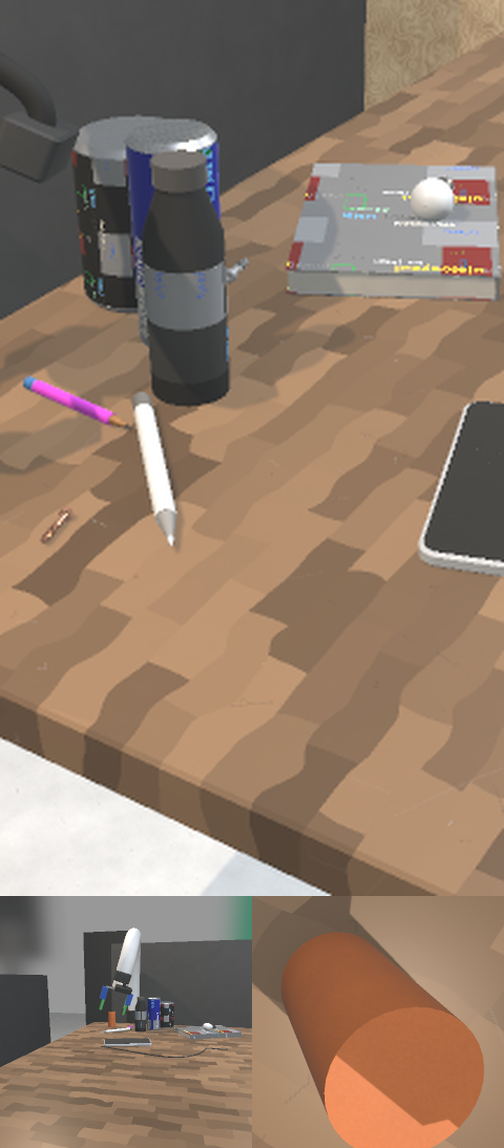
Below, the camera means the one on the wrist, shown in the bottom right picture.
### Is the spot at x=477, y=952 further back in the scene than the cylinder at x=379, y=1047? Yes or no?
Yes.

### At what distance from the camera does the spot at x=458, y=910 appear? [metres] Number only.
0.167

### what depth is the spot at x=336, y=930 at
[metres] Number only.
0.159

### Depth to the spot at x=297, y=969, please. [metres] Number only.
0.147

